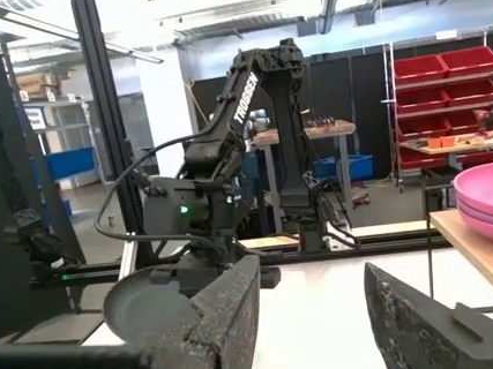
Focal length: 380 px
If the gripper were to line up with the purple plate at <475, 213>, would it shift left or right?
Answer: right
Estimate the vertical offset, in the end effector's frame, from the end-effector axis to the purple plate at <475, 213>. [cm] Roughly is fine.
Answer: down 7 cm
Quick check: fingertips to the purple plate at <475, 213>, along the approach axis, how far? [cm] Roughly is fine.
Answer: 23 cm
